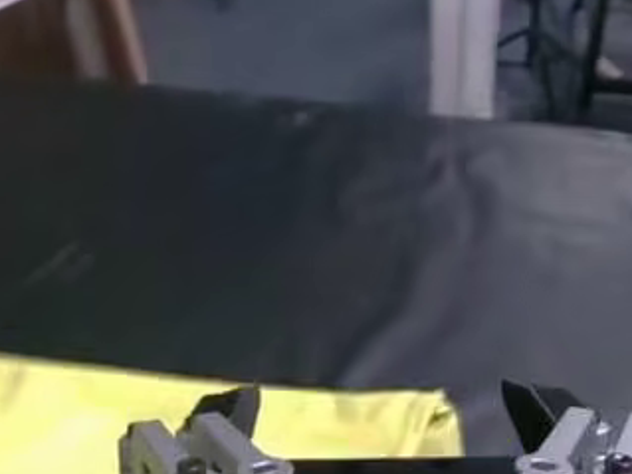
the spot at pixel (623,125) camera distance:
200.6 cm
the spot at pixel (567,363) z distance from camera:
32.5 cm
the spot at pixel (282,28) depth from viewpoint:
300.4 cm
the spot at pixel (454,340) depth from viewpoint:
34.4 cm
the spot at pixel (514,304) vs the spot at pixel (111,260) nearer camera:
the spot at pixel (514,304)
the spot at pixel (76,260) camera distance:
42.3 cm
